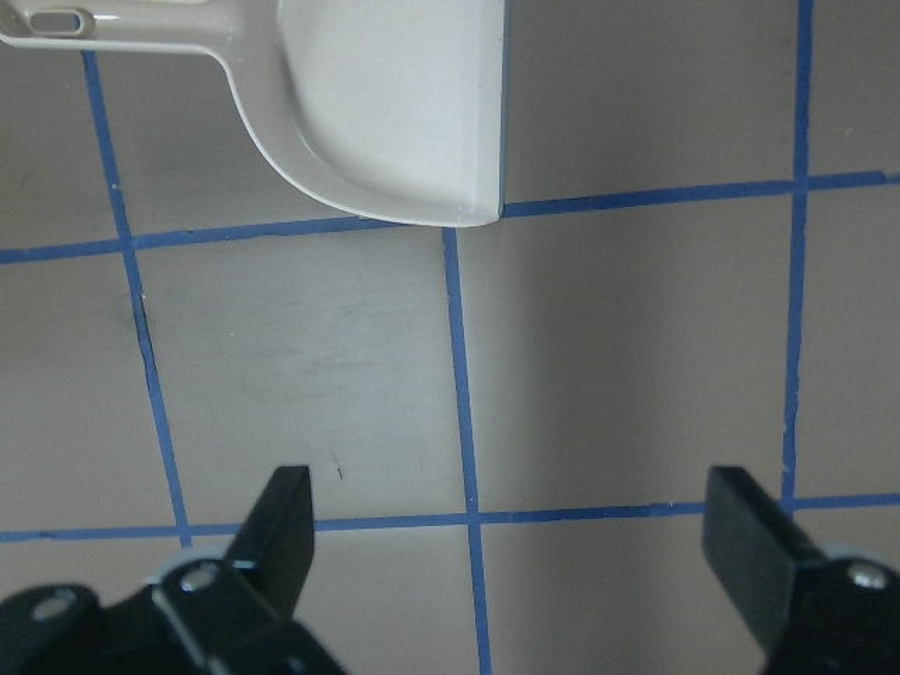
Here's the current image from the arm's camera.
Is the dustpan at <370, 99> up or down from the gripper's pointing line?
You'd move up.
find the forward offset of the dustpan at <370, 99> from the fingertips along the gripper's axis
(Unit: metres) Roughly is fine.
0.32 m from the fingertips.
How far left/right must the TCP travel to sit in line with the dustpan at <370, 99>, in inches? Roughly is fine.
3 in left, roughly.
